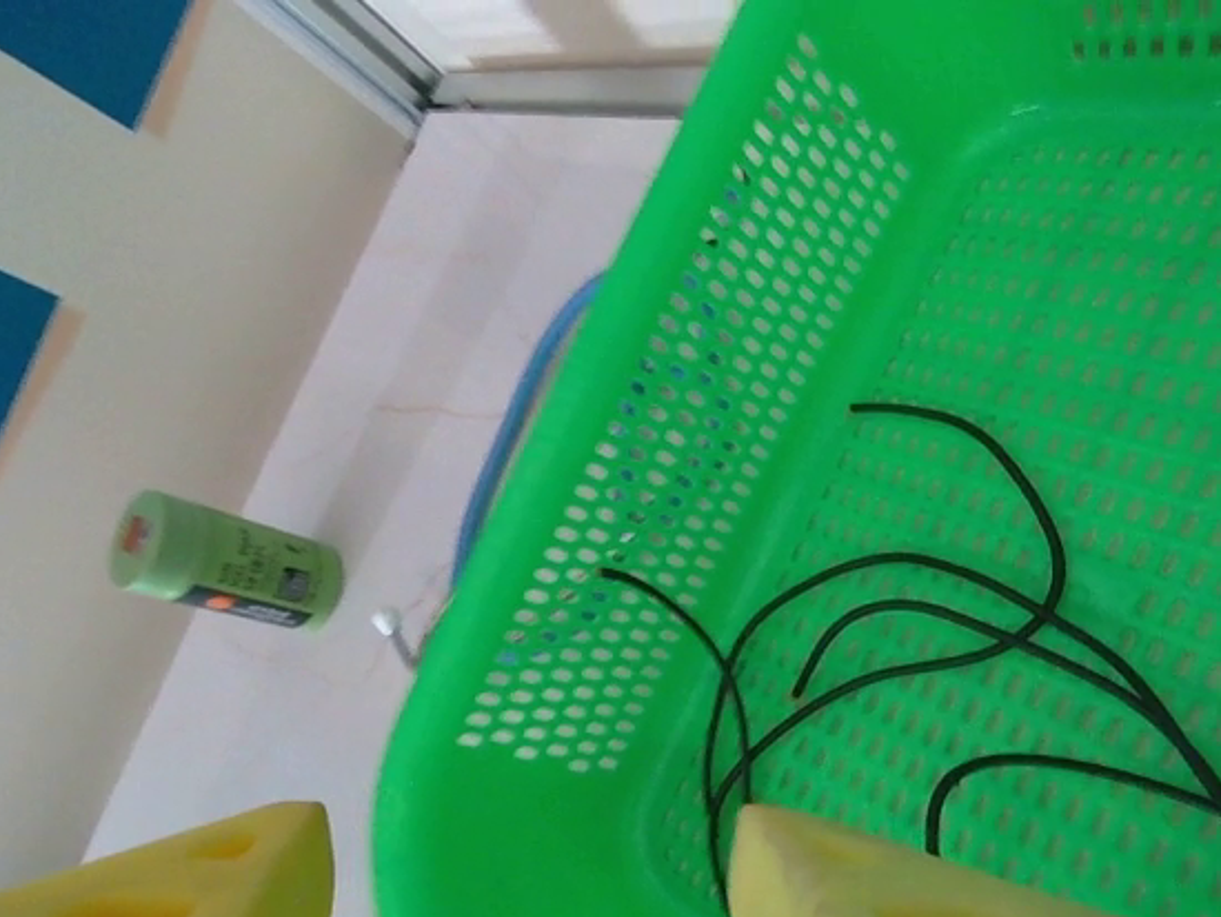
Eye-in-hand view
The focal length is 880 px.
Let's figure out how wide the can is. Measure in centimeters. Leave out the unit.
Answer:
4.6
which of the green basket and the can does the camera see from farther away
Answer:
can
